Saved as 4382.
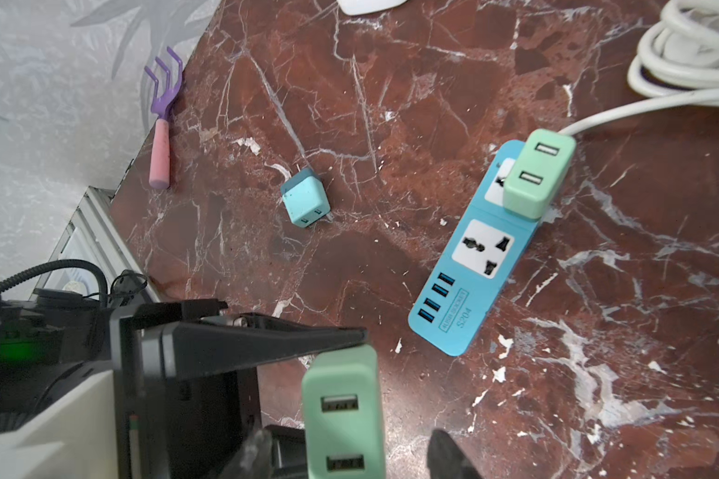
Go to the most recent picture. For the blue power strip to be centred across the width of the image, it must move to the left.
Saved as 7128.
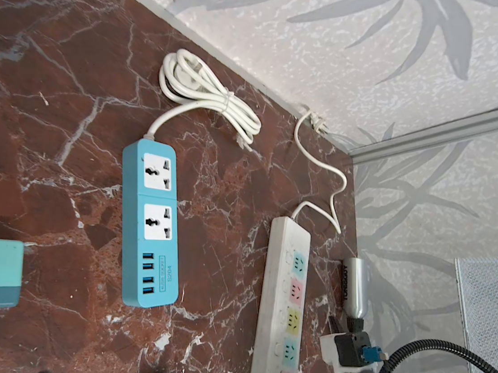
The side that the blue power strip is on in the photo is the left.
